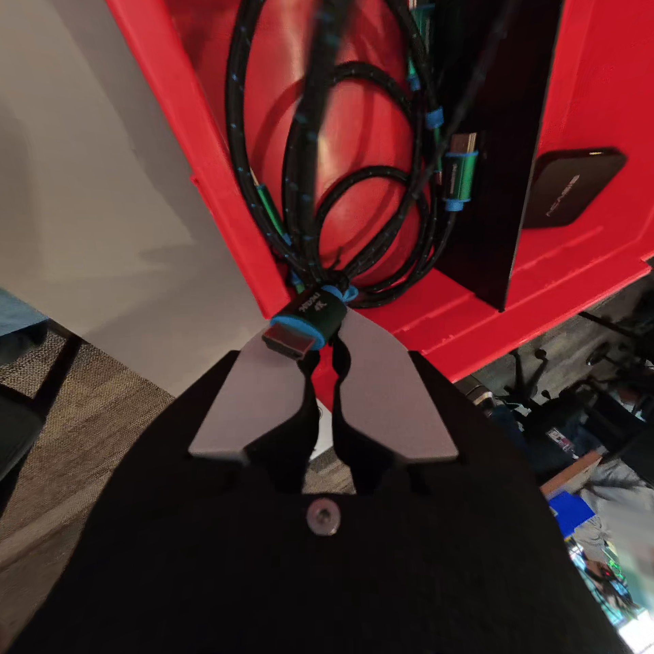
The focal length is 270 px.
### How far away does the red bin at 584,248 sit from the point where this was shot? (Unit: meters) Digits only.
0.223

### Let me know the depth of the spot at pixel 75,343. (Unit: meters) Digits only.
0.622

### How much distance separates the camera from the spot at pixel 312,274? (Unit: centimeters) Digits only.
15.0

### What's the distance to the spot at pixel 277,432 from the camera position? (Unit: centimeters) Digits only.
6.7

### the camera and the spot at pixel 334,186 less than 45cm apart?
yes

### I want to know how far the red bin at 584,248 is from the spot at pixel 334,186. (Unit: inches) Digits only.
8.3

